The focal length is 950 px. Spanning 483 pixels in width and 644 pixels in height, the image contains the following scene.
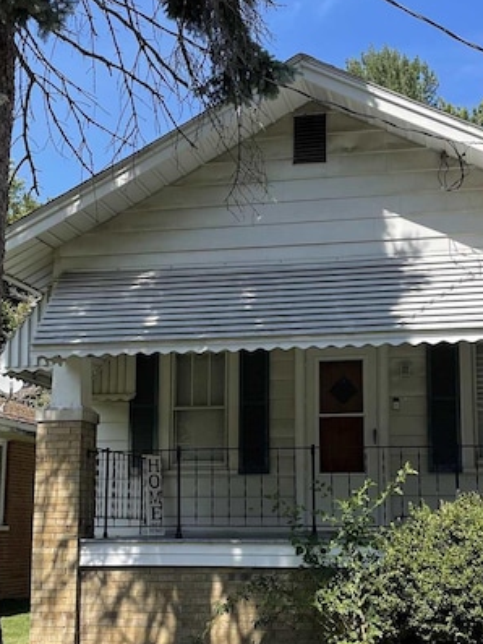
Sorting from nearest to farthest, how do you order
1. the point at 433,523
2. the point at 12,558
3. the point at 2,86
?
the point at 2,86 < the point at 433,523 < the point at 12,558

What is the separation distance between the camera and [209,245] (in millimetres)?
10378

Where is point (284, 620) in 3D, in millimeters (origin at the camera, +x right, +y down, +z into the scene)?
(423, 2937, 9187)

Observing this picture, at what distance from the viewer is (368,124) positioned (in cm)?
1013

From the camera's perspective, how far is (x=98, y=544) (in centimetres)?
970

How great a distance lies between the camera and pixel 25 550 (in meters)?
19.7

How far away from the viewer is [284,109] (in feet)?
33.8

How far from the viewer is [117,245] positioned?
10.6 metres

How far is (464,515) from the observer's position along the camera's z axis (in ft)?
26.7

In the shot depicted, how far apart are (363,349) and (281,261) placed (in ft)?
5.57

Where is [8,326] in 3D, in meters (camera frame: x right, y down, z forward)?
(-5.85, 0.15, 24.18)

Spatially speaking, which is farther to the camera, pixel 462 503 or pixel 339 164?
pixel 339 164

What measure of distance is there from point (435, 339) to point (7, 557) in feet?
41.8

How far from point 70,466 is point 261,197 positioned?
351 cm

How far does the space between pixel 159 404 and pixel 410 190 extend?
12.6ft

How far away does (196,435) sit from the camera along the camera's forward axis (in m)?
11.3

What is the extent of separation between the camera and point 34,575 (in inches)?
389

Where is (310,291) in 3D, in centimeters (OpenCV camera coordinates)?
(70, -30, 960)

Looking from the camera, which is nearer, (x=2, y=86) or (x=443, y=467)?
(x=2, y=86)

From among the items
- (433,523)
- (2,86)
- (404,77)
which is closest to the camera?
(2,86)

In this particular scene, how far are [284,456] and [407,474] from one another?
2.10 meters

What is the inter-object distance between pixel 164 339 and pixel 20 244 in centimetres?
200
